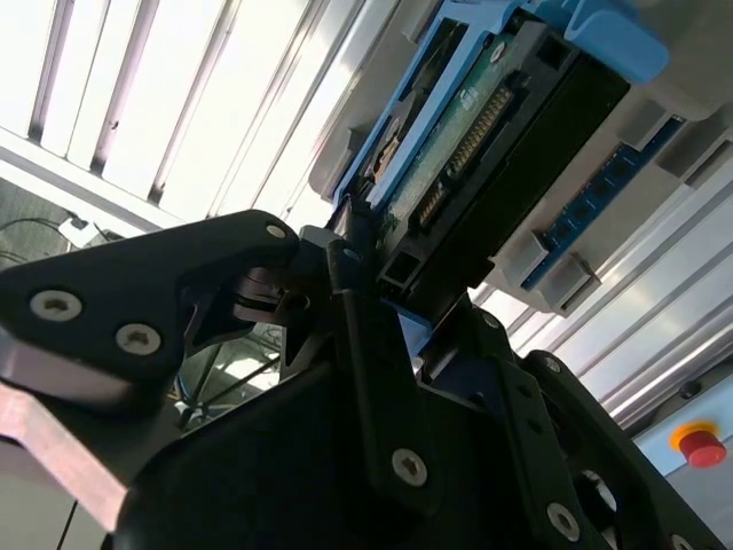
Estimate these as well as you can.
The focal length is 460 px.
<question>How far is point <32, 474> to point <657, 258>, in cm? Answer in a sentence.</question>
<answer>I'd say 36.8 cm.</answer>
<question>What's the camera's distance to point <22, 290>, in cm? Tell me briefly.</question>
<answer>Roughly 6.5 cm.</answer>
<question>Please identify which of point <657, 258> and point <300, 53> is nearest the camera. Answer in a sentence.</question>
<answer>The nearer one is point <300, 53>.</answer>
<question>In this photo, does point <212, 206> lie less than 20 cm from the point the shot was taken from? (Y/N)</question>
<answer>N</answer>
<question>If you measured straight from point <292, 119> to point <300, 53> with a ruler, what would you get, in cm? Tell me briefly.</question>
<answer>Somewhere around 3.8 cm.</answer>
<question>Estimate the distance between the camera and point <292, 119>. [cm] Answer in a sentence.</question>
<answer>Point <292, 119> sits about 28.1 cm away.</answer>
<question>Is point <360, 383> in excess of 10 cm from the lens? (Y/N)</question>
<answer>N</answer>
